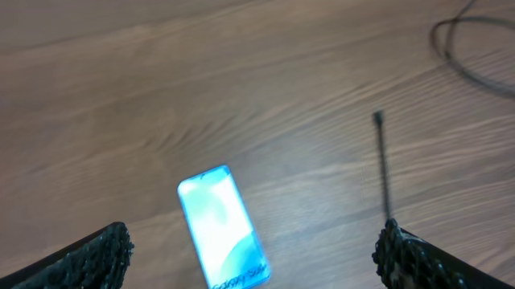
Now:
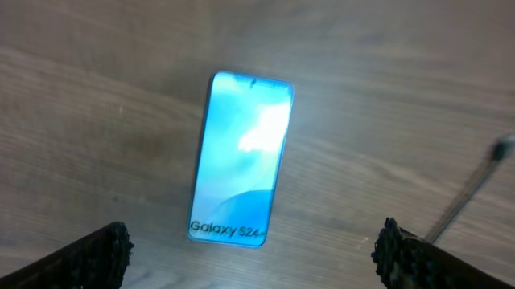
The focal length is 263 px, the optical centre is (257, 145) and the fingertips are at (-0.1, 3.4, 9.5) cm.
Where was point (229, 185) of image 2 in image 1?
[222, 245]
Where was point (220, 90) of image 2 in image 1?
[185, 191]
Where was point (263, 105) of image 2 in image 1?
[214, 185]
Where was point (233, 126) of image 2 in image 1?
[203, 206]
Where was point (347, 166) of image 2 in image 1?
[291, 187]
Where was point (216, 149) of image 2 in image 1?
[201, 226]
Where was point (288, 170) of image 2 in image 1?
[256, 213]
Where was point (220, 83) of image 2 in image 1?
[184, 187]
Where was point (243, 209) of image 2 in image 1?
[241, 256]
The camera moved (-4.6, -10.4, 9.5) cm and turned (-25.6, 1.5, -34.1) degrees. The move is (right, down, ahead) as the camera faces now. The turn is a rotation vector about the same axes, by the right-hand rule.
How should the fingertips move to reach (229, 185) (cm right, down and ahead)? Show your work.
Match in image 1: (222, 245)
Lens distortion: small
Without the rotation = (222, 245) rotated by (25.6, -1.5, 34.1) degrees = (202, 93)
Shift in y = 93 - 185 = -92 px
Pixels from centre = 93 - 145 = -52 px
Depth = (focal length × move down - pixels from centre × move ahead) / shift = (263 × (-10.4) - (-52) × 9.5) / (-92) = (-2735.2 - (-494)) / (-92) = -2241.2 / (-92) = 24.4 cm
Right of the camera = (x - centre x) × depth / focal length = (229 - 257) × 24.4 / 263 = -2.6 cm
Down from the camera = (y - centre y) × depth / focal length = (185 - 145) × 24.4 / 263 = 3.7 cm
Offset = (right, down, depth) - fingertips = (-2.6, 3.7, 24.4) - (-0.1, 3.4, 9.5) = (-2.5, 0.3, 14.9) cm
Would closing now pinch that exact spot? no
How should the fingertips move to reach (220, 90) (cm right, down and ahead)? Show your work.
Match in image 1: (185, 191)
Lens distortion: small
Without the rotation = (185, 191) rotated by (25.6, -1.5, 34.1) degrees = (195, 23)
Shift in y = 23 - 90 = -67 px
Pixels from centre = 23 - 145 = -122 px
Depth = (focal length × move down - pixels from centre × move ahead) / shift = (263 × (-10.4) - (-122) × 9.5) / (-67) = (-2735.2 - (-1159)) / (-67) = -1576.2 / (-67) = 23.5 cm
Right of the camera = (x - centre x) × depth / focal length = (220 - 257) × 23.5 / 263 = -3.3 cm
Down from the camera = (y - centre y) × depth / focal length = (90 - 145) × 23.5 / 263 = -4.9 cm
Offset = (right, down, depth) - fingertips = (-3.3, -4.9, 23.5) - (-0.1, 3.4, 9.5) = (-3.2, -8.3, 14.0) cm
Would closing now pinch that exact spot? no
